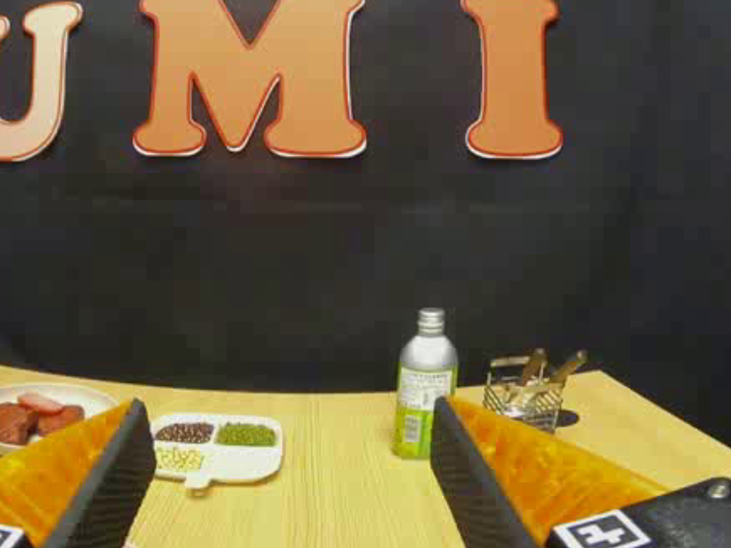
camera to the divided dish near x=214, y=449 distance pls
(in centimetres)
59.7
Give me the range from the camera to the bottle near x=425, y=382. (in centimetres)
57.7
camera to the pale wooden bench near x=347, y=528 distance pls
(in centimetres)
47.7
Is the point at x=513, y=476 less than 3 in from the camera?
nope
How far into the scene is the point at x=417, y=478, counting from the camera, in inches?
22.8
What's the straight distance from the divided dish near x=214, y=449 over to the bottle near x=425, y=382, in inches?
10.1
